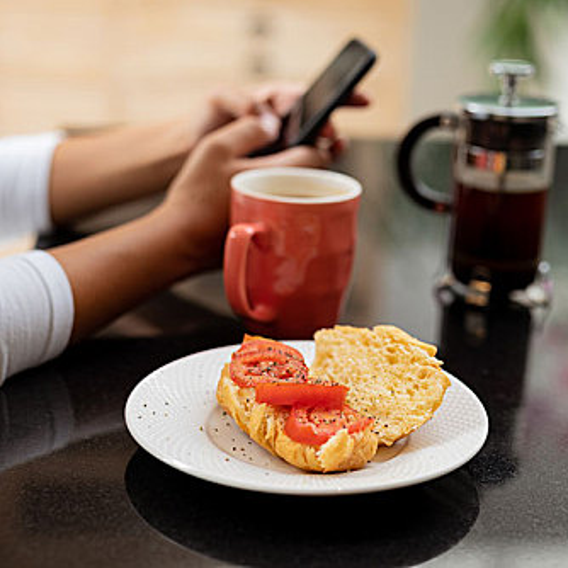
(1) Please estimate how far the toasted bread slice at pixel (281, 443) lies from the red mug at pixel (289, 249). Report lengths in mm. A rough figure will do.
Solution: 210 mm
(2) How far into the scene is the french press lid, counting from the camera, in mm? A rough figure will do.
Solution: 1118 mm
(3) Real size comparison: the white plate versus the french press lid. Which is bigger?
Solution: the white plate
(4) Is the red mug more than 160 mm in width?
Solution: no
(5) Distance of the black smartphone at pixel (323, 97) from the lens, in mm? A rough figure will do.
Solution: 1205 mm
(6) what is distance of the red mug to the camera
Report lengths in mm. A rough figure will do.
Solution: 1038 mm
